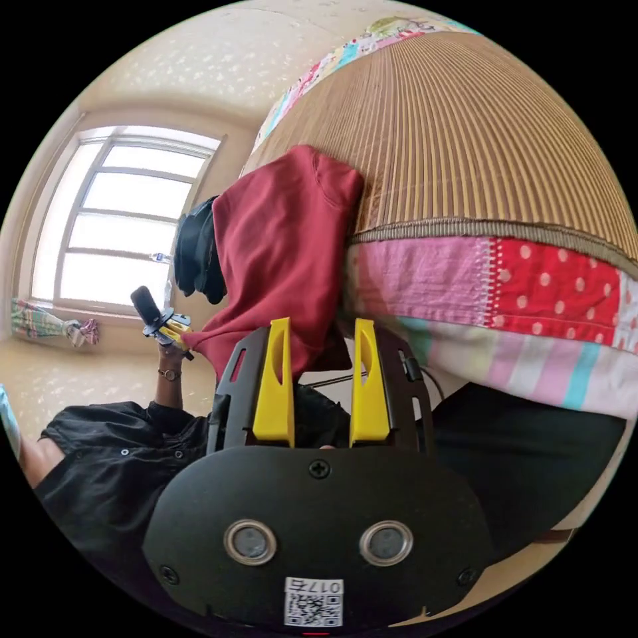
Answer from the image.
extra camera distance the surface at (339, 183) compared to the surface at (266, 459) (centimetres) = 23.4
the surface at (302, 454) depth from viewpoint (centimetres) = 4.8
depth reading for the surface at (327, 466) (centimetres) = 4.6
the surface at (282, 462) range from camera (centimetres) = 4.6
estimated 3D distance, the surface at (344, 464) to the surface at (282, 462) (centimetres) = 1.8
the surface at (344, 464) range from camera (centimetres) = 4.6
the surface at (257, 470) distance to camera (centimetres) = 4.4
